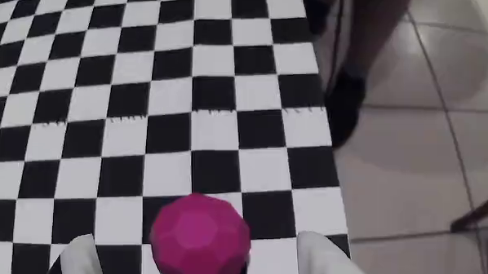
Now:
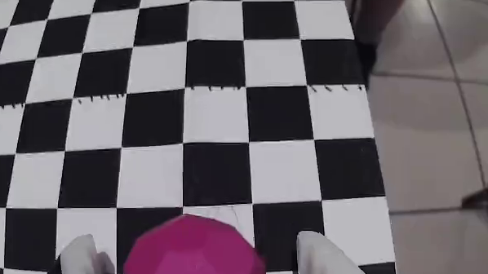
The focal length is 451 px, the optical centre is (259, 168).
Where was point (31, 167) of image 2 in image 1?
[74, 169]
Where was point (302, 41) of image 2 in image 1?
[278, 75]
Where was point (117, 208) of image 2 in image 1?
[143, 196]
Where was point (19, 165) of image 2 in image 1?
[64, 168]
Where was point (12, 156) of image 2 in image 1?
[57, 160]
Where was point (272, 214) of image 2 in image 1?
[256, 200]
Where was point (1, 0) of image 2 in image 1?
[37, 38]
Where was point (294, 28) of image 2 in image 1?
[272, 66]
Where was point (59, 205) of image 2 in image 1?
[99, 196]
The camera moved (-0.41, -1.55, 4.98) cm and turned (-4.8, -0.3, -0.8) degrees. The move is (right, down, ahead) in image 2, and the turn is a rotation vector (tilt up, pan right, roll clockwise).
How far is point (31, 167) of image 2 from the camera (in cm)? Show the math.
Match in image 1: (74, 169)
Lens distortion: too large to triangulate
Depth by eye ≈ 12.9 cm
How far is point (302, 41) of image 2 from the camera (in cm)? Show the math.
Match in image 1: (278, 75)
Lens distortion: too large to triangulate
Depth by eye ≈ 15.3 cm
